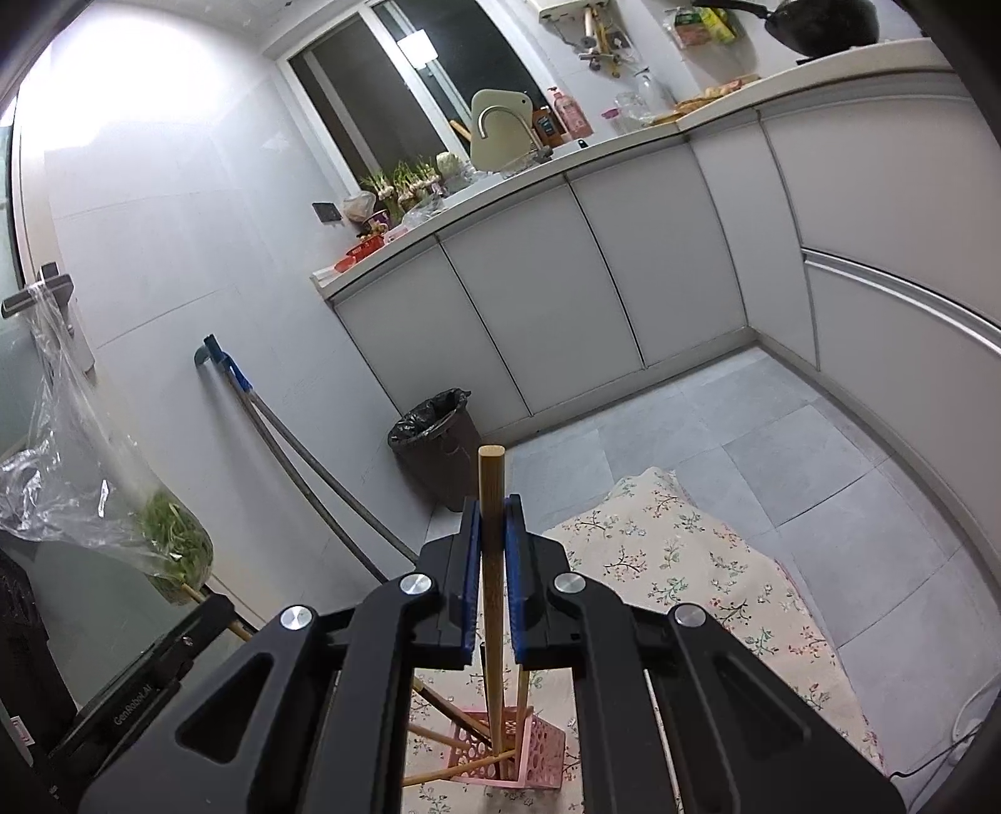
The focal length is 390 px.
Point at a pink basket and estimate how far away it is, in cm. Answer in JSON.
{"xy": [543, 741], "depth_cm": 24.5}
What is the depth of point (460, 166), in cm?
140.6
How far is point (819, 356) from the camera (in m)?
0.699
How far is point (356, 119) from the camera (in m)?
1.381
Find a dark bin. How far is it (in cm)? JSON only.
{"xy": [436, 439], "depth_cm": 103.7}
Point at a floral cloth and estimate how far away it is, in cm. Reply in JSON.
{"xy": [648, 543], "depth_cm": 44.2}
